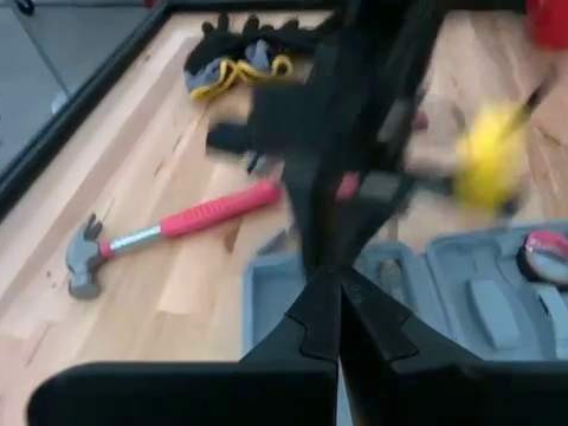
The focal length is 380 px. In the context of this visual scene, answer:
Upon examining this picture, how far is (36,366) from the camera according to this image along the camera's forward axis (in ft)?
0.91

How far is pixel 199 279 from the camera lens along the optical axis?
30.5 centimetres

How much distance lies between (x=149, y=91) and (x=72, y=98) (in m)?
0.09

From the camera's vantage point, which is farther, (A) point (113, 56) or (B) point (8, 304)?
(A) point (113, 56)

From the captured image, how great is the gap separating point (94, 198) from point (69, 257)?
0.268 ft

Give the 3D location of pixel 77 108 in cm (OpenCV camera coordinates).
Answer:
(-24.0, -12.2, 46.2)

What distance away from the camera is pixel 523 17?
0.52 meters

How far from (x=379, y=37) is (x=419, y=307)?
0.582ft

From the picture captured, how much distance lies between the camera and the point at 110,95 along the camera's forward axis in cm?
49.4

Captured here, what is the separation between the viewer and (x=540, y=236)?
0.28 m

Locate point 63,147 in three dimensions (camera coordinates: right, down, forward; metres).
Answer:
(-0.243, -0.072, 0.437)

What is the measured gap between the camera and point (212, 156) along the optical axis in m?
0.40

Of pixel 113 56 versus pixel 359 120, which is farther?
pixel 113 56

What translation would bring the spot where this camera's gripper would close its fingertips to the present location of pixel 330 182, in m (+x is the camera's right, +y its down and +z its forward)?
(0.006, -0.034, 0.073)

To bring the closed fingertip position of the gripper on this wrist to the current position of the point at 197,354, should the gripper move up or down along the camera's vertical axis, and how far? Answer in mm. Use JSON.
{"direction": "down", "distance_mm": 77}

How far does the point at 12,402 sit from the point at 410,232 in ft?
1.01

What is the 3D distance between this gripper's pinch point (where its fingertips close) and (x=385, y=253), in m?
0.19

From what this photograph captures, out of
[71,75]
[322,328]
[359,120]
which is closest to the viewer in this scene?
[322,328]

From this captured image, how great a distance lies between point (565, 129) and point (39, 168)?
0.54 metres

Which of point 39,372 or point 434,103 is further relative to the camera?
point 434,103

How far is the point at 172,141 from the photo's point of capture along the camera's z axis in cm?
42.0

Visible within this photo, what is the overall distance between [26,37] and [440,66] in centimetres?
303.7

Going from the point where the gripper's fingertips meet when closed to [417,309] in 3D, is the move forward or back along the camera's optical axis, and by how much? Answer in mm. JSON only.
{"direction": "forward", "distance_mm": 149}

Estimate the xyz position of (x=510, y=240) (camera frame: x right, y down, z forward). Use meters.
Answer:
(0.174, 0.021, 0.282)

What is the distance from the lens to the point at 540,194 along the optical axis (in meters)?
0.32

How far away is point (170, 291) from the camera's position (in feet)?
0.99

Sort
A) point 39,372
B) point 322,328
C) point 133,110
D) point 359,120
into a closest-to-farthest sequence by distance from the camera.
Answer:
point 322,328, point 359,120, point 39,372, point 133,110
